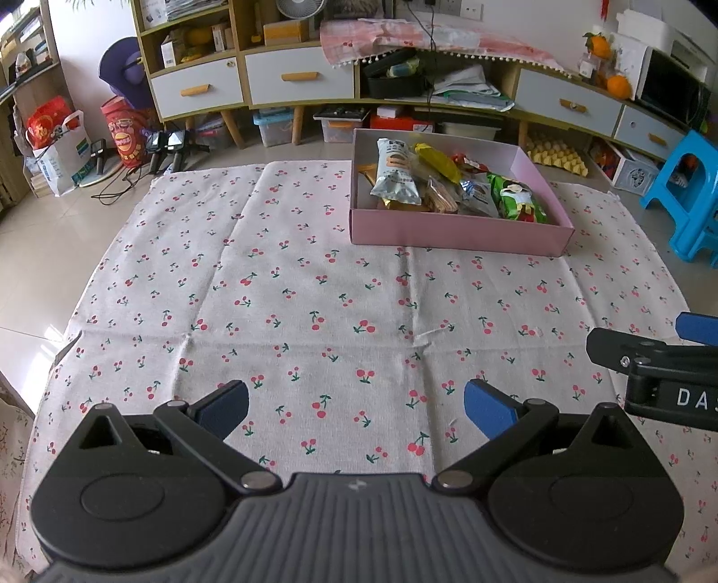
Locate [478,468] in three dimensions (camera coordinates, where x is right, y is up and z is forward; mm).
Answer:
(26, -35, 62)

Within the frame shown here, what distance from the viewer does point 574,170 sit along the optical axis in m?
1.07

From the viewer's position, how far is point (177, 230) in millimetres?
374

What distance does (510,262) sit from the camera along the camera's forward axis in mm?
336

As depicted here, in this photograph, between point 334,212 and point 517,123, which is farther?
point 517,123

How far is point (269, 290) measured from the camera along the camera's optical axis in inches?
12.20

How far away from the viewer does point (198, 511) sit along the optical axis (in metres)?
0.05

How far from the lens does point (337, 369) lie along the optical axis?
260 mm

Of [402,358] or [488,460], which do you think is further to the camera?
[402,358]

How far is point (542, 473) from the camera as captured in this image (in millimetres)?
56

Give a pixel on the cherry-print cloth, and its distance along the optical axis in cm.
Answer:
(314,287), 31.0 cm

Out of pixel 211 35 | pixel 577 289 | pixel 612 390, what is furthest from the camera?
pixel 211 35

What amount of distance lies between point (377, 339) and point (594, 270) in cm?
28.8

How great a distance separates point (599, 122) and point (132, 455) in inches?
58.17

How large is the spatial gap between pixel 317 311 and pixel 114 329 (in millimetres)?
221

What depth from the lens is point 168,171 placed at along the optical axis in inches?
42.37

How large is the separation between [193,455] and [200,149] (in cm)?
137.6

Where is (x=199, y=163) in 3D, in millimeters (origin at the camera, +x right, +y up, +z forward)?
(-618, 555, 1128)
